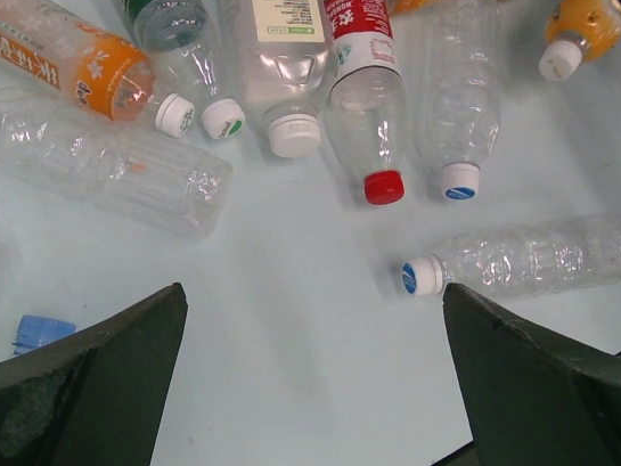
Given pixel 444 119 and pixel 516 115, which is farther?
pixel 516 115

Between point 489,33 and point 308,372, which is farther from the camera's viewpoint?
point 489,33

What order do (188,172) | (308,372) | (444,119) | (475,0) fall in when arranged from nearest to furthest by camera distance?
(188,172) → (308,372) → (444,119) → (475,0)

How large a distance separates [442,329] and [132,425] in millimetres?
306

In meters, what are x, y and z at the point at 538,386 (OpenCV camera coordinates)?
(0.042, 0.028, 0.080)

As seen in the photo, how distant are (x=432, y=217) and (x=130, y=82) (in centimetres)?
27.0

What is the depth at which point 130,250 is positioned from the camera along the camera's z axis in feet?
1.12

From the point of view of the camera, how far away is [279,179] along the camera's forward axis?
38.2cm

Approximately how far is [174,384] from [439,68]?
1.149 ft

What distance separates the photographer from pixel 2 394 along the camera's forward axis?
2.69 inches

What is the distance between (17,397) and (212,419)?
0.27 metres

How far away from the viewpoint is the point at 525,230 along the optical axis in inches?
14.95

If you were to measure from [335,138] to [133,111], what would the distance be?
164 mm

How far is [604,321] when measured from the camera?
40.5 centimetres

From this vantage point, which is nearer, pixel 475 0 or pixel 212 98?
pixel 212 98

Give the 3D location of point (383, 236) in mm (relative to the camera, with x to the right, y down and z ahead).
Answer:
(63, 3, 386)

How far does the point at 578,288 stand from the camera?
1.281 feet

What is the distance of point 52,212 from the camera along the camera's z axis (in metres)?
0.34

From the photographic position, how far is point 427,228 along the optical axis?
39.7 centimetres

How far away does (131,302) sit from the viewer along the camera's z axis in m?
0.33

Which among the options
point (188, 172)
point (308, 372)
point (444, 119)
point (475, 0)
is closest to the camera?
point (188, 172)

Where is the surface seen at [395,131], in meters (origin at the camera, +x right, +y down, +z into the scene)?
(0.071, -0.084, 0.369)
